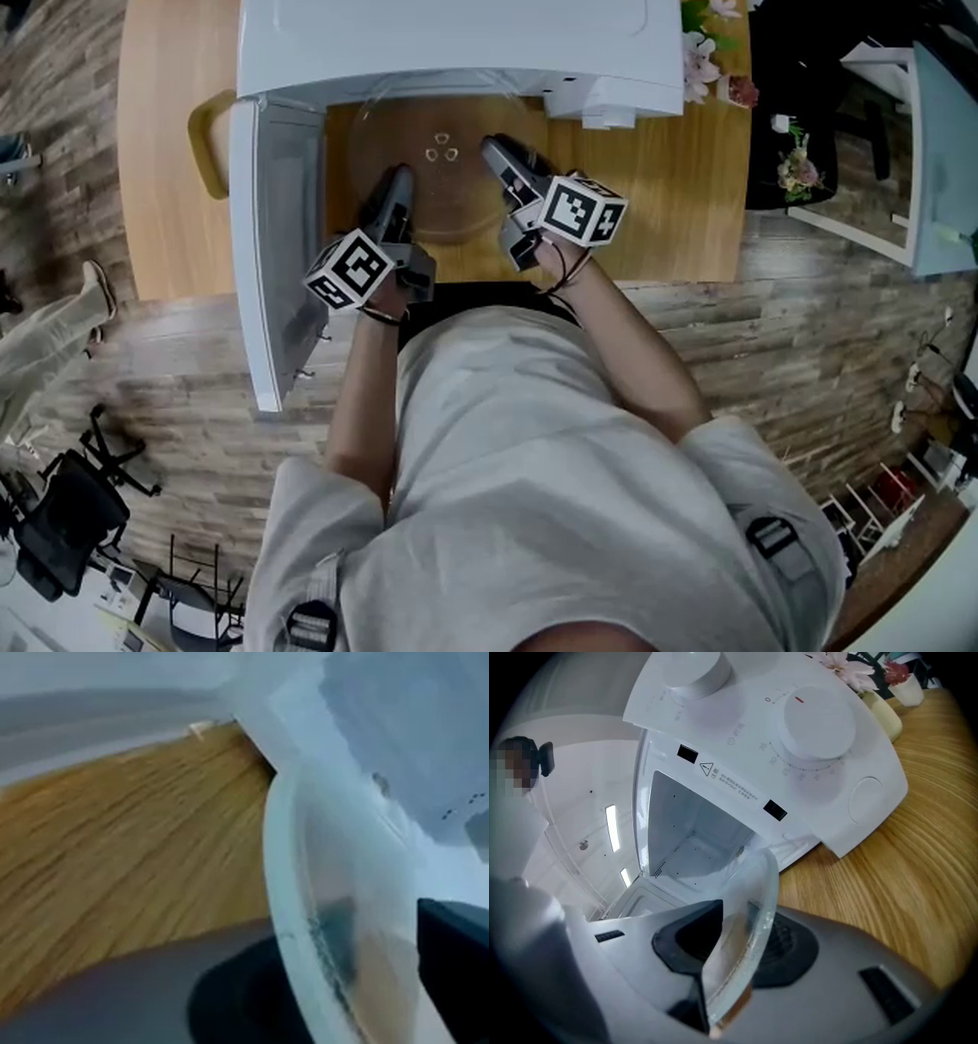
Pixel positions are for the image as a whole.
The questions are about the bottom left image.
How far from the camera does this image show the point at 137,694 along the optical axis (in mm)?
99

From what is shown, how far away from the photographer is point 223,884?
0.512 feet

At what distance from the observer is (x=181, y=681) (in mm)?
110

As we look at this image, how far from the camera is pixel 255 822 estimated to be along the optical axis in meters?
0.189

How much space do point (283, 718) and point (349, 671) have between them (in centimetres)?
23.1

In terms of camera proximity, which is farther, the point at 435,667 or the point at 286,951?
the point at 435,667

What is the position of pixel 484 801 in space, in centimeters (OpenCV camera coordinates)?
(32.8, -4.7, 28.5)

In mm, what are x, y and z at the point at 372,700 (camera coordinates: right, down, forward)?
(168, -206, 320)

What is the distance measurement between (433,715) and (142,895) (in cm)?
39.1

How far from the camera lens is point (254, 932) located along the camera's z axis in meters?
0.086

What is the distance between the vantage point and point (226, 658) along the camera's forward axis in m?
0.118

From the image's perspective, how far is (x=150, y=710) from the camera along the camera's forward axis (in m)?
0.115

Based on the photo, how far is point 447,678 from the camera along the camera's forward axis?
0.248m

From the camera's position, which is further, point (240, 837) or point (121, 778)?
point (240, 837)

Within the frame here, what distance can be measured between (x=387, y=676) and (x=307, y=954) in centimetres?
37.5

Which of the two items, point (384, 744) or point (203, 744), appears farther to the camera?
point (384, 744)

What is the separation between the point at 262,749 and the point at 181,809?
0.235 feet
